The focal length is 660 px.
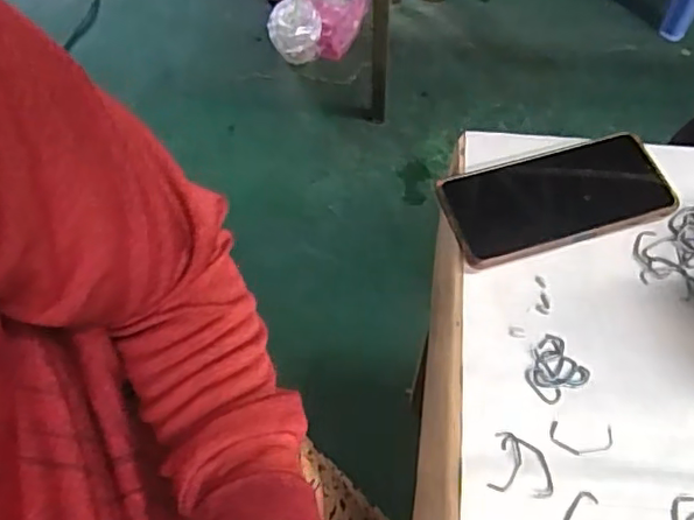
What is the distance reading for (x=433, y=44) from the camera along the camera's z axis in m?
1.68

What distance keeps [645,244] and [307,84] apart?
124.4 cm

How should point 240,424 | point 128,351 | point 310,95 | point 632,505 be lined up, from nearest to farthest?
point 240,424 < point 128,351 < point 632,505 < point 310,95

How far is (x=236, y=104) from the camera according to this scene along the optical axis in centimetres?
162.5

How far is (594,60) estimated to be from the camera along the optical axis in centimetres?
163.5

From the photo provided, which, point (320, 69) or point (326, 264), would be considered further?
point (320, 69)

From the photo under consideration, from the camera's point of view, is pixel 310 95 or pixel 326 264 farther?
pixel 310 95

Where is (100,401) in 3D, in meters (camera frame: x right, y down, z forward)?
(-0.117, 0.067, 0.321)

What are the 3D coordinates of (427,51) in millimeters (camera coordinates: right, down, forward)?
(208, -537, 1689)

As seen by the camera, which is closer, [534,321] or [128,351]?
[128,351]

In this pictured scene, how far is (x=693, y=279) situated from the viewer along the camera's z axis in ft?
1.52

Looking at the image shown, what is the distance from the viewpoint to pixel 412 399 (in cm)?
123.0

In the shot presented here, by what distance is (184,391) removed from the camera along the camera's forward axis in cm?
31.3

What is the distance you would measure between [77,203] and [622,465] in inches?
14.11

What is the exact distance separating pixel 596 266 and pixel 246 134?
48.73 inches

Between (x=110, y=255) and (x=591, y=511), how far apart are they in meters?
0.32

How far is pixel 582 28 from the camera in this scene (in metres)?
1.65

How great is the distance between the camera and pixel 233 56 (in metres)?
1.67

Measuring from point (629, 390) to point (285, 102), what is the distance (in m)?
1.31

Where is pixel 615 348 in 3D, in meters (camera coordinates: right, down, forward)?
(0.185, 0.061, 0.445)

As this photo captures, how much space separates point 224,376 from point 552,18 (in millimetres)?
1622

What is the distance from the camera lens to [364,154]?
151.9 centimetres

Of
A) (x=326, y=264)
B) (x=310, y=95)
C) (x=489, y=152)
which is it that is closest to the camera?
(x=489, y=152)
